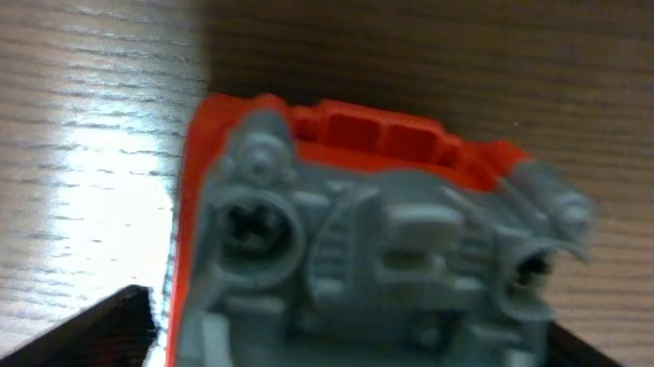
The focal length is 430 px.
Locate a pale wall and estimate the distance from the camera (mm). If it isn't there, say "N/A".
N/A

Please report the distance between the lens and the point at (91, 286).
120 mm

Camera distance of the red-and-grey plastic toy vehicle at (371, 247)? If it isn't there, say "N/A".
68 mm

what is distance of the point at (52, 340) to the camera
66 mm

